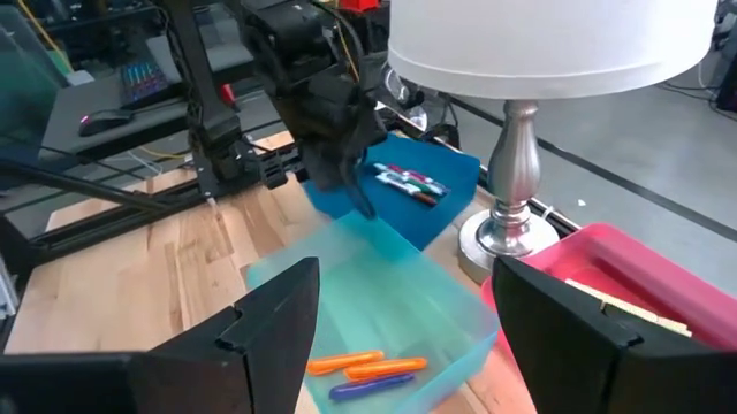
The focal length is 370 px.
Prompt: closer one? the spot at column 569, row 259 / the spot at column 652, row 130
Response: the spot at column 569, row 259

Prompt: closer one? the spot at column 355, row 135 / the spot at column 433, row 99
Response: the spot at column 355, row 135

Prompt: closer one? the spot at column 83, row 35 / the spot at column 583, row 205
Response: the spot at column 583, row 205

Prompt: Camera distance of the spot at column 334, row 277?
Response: 0.52 m

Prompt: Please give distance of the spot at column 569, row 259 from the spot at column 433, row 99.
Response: 2.07 m

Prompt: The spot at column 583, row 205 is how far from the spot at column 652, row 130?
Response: 0.83 m

